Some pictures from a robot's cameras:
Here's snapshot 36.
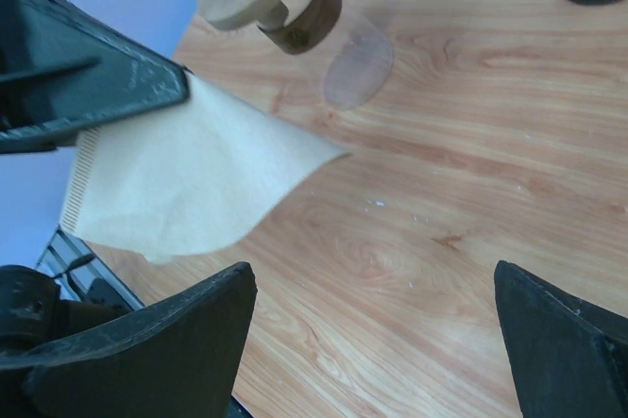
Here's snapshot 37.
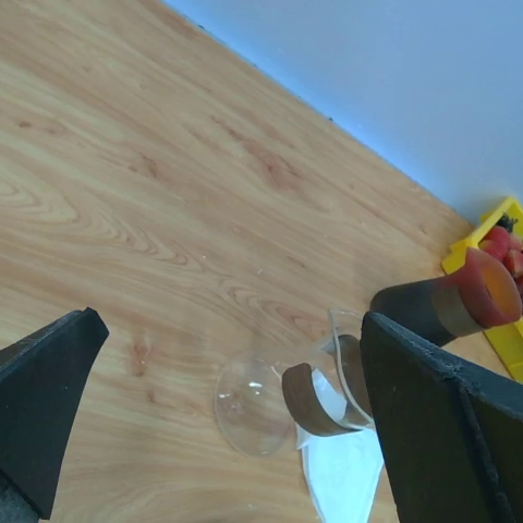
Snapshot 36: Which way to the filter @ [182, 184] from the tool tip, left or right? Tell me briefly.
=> The filter @ [182, 184] is positioned to the gripper's left.
